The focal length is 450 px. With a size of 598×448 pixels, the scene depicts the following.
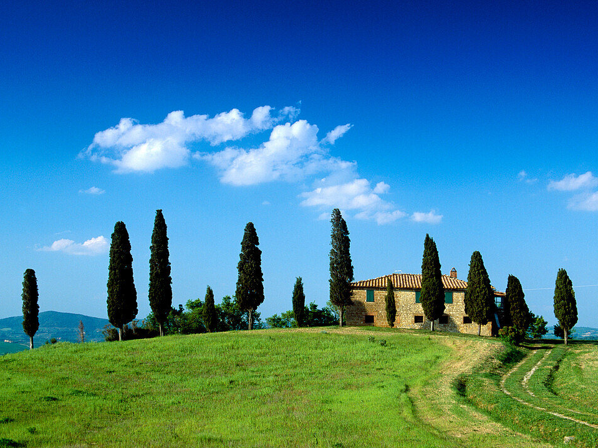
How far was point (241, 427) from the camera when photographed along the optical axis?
1620 cm

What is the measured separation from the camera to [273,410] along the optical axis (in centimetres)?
1869

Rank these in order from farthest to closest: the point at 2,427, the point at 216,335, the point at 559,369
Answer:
the point at 216,335 → the point at 559,369 → the point at 2,427

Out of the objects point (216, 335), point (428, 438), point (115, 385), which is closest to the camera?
point (428, 438)

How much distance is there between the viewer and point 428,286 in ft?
162

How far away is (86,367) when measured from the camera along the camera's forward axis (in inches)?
1175

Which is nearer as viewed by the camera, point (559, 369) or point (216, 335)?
point (559, 369)

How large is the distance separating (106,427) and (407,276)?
47.7 meters

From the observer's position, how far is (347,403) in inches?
773

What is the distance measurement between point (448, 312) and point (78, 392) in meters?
43.8

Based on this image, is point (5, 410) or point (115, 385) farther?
point (115, 385)

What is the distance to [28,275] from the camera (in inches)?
1993

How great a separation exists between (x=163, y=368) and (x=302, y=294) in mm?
28738

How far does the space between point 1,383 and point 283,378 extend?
15.2 meters

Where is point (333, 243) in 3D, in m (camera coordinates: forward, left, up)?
(55.13, -4.27, -2.44)

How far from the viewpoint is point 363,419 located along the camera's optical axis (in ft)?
55.1

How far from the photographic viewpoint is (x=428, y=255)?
50198 mm

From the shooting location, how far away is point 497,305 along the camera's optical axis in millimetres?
55666

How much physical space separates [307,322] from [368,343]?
2597 centimetres

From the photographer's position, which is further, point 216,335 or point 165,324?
point 165,324

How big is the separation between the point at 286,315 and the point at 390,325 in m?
17.2

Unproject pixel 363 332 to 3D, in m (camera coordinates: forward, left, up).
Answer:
(44.79, -6.49, -10.97)

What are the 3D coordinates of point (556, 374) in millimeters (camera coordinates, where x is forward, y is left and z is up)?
(28051, -16428, -9607)
